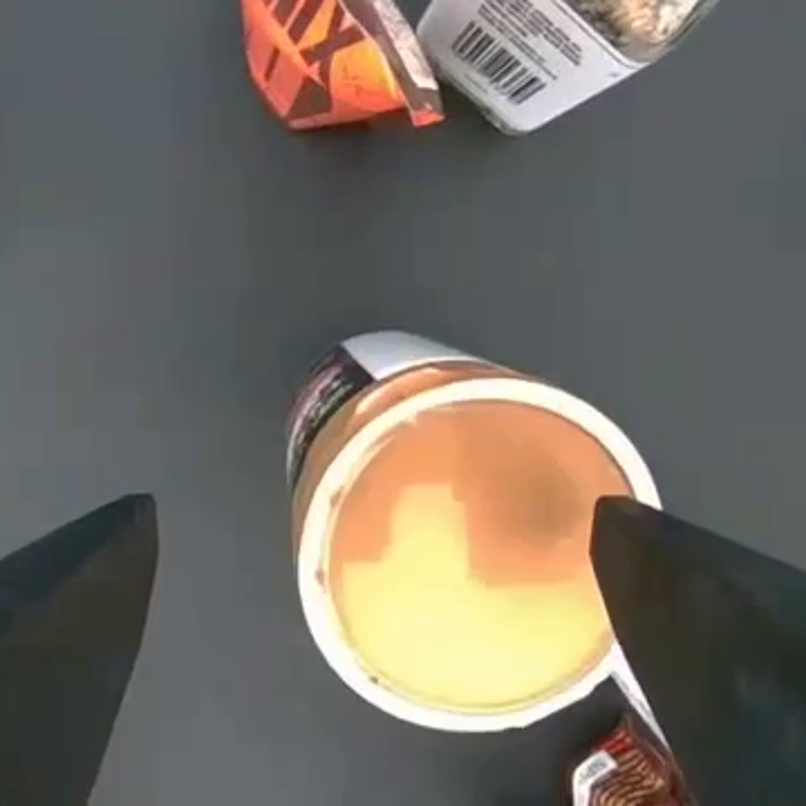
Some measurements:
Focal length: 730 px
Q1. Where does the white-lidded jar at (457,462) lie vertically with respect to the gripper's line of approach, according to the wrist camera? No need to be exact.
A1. 1 cm up

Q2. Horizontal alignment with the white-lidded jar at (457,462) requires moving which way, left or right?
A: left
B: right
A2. B: right

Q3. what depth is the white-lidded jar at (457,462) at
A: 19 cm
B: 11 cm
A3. B: 11 cm

